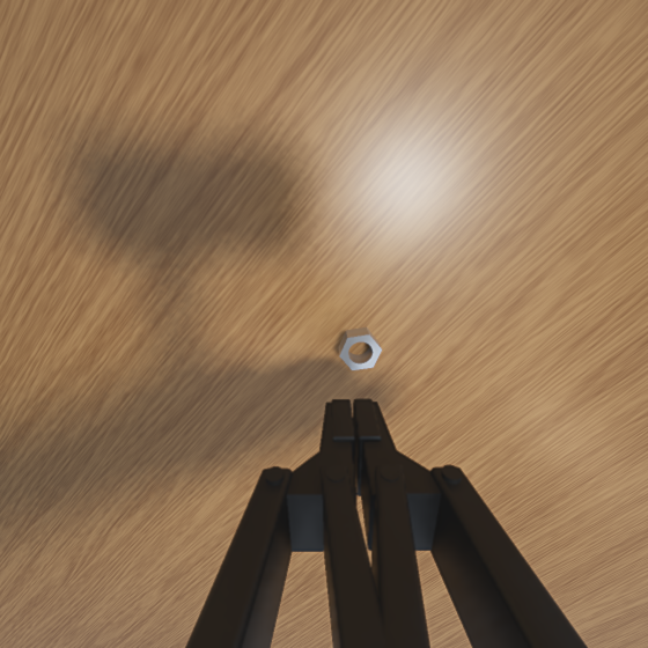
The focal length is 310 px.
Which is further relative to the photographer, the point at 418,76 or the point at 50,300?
the point at 50,300

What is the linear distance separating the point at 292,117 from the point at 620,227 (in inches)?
5.32

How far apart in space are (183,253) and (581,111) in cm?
15.5

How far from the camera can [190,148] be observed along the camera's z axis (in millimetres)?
111

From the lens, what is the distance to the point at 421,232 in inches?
4.85

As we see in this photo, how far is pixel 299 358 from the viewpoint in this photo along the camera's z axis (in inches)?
5.65

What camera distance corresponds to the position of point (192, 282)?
12.9 centimetres

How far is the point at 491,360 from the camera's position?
146mm

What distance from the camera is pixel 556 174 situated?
0.116 metres

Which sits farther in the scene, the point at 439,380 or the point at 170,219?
the point at 439,380

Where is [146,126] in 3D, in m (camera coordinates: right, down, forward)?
(-0.062, -0.069, 0.108)

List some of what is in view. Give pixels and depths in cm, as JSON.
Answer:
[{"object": "nut", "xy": [363, 358], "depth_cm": 13.9}]

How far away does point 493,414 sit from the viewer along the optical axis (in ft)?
0.519

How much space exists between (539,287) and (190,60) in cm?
15.7

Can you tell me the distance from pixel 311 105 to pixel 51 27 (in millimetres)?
84

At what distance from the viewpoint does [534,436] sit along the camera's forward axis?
0.164 meters

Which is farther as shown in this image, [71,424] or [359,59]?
[71,424]

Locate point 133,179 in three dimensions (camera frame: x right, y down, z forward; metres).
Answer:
(-0.070, -0.053, 0.114)
